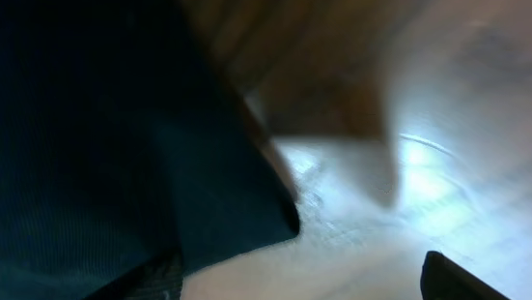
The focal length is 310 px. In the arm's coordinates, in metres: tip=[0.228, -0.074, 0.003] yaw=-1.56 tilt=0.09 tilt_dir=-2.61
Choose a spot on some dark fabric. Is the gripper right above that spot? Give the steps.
Dark fabric: at (136, 179)
Where the gripper would land: (299, 233)
Gap right in the picture: about -0.050 m
Gap up in the picture: about 0.025 m
Picture right, in the arm's axes = (cos(yaw), sin(yaw)) = (cos(-1.56), sin(-1.56)) = (0.011, -1.000)
Picture up, in the arm's axes = (-sin(yaw), cos(yaw)) = (1.000, 0.011)
Move = gap right * picture right + gap up * picture up = -0.050 * (0.011, -1.000) + 0.025 * (1.000, 0.011) = (0.024, 0.050) m
Goal = tip + move = (0.228, -0.074) + (0.024, 0.050) = (0.252, -0.024) m
Length of the move = sqrt(0.024^2 + 0.050^2) = 0.055 m
Lined up (within 0.02 m)? 0.055 >= 0.02, so no
